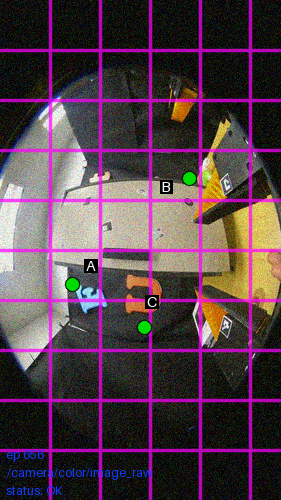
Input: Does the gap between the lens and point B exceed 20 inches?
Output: Yes
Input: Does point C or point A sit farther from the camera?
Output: Point A
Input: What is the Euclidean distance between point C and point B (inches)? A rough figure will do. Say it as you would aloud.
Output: Fifty-five inches
